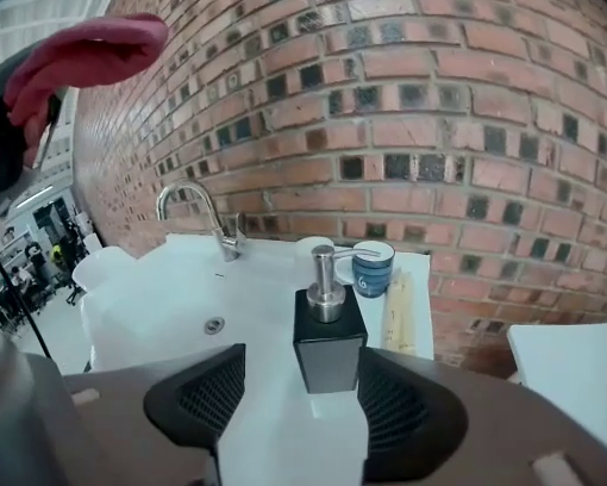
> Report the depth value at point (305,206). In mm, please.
422 millimetres
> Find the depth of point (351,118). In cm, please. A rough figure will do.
30 centimetres
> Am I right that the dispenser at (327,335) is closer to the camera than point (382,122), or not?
yes
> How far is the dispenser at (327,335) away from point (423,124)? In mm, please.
354 millimetres
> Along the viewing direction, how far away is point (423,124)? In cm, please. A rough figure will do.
25 centimetres
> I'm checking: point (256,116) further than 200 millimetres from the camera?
yes
